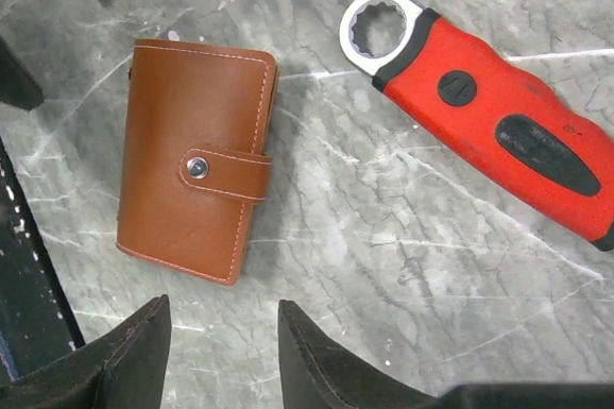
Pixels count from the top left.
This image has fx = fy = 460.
To pass between the brown wallet at 198,167 and the red-handled wrench at 484,105 without going around either, which side of the red-handled wrench at 484,105 should the fingers skim past, left or right? left
To swap the red-handled wrench at 484,105 and the brown wallet at 198,167, which way should someone at the camera slide the red-handled wrench at 484,105, left or right? left
